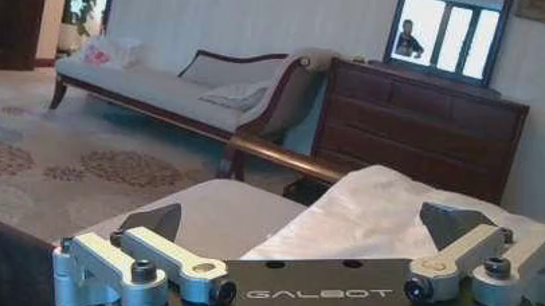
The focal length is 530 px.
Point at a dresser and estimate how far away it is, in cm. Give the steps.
Pixel: (447, 133)
Edges: (323, 107), (514, 151)
Span in pixels = sqrt((514 - 323)**2 + (151 - 107)**2) = 196 px
True span ~ 149.0 cm
Distance from the camera = focal length * true span / span in pixels = 530 * 149.0 / 196 = 402.9 cm
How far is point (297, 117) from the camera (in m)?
4.695
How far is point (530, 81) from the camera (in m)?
4.447
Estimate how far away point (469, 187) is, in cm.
399.3
